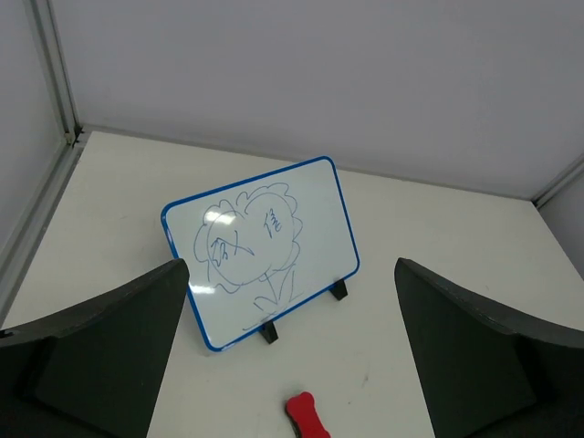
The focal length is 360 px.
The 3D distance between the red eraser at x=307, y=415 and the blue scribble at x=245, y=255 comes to 23 centimetres.
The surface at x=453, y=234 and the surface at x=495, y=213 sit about 19 centimetres from each other.
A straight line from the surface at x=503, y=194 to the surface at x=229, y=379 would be 91 centimetres long.
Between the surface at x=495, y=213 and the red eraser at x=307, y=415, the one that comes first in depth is the red eraser at x=307, y=415.
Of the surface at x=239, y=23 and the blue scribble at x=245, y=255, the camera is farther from the surface at x=239, y=23.
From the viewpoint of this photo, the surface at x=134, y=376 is 10 centimetres away.
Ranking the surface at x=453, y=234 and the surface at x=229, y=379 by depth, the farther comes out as the surface at x=453, y=234.
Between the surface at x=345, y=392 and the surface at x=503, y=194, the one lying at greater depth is the surface at x=503, y=194.
